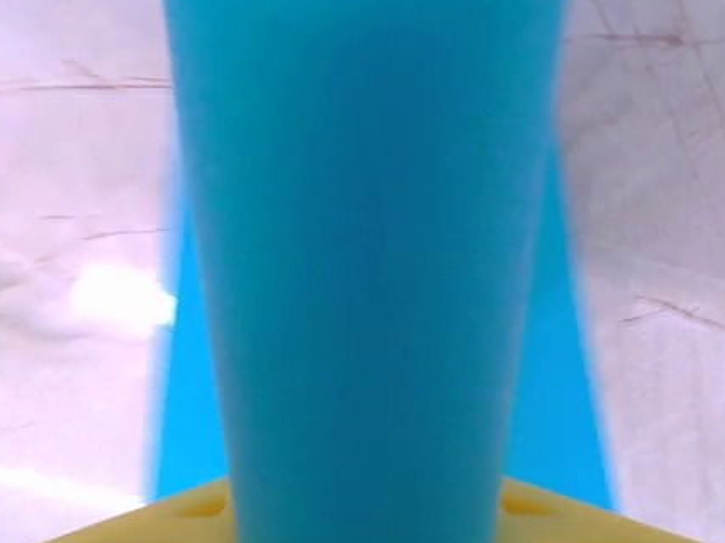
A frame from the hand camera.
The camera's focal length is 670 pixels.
Estimate depth: point (90, 436). Roughly is fine. Use a full sentence.

The range from the camera to point (90, 436) is 0.15 m.

the depth at point (595, 333)? Roughly is fine. Use a full sentence.

In this image, the depth of point (595, 333) is roughly 0.13 m.

Point (94, 251) or point (698, 143): which one is nearer the camera? Use a full sentence.

Weighing point (94, 251) against point (698, 143) for camera distance, the nearer is point (698, 143).

Tell me the distance from the viewpoint to point (678, 384). Roughly is fine. Use a full sentence.

The distance from the camera to point (678, 384) is 0.13 m.

depth from camera for point (656, 129)
Roughly is fine. Use a full sentence.

The estimated depth of point (656, 129) from the camera is 0.11 m.

